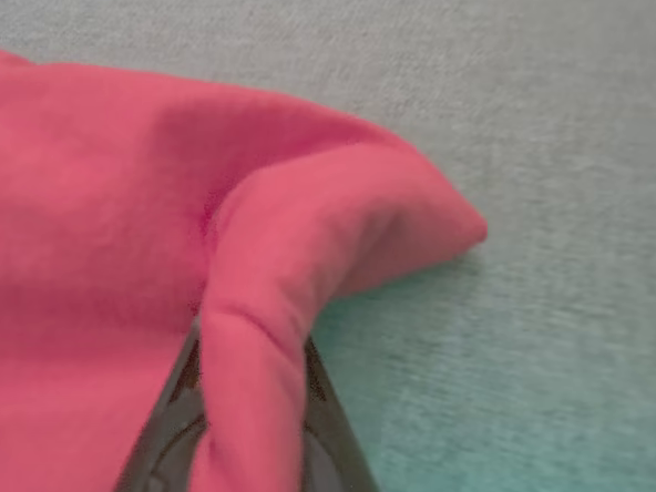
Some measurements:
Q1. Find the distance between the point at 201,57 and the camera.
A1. Somewhere near 16.3 centimetres.

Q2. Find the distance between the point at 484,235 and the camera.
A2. Somewhere near 11.3 centimetres.

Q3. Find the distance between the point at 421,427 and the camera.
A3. Somewhere near 9.2 centimetres.

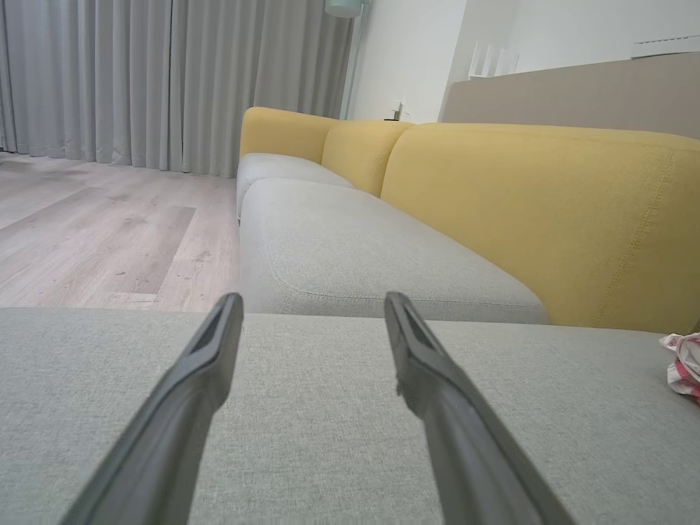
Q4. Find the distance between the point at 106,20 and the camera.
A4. Somewhere near 270.3 centimetres.

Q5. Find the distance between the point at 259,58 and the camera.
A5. Somewhere near 317.7 centimetres.

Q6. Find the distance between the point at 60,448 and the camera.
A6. Somewhere near 18.0 centimetres.

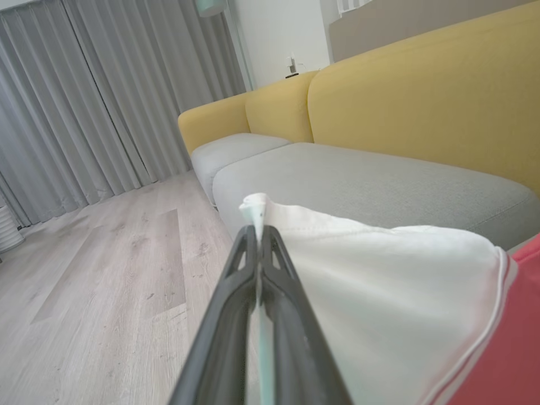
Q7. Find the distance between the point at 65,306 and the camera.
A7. Somewhere near 120.1 centimetres.

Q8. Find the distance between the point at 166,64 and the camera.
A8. Somewhere near 303.7 centimetres.

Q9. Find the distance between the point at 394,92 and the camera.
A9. Somewhere near 90.4 centimetres.

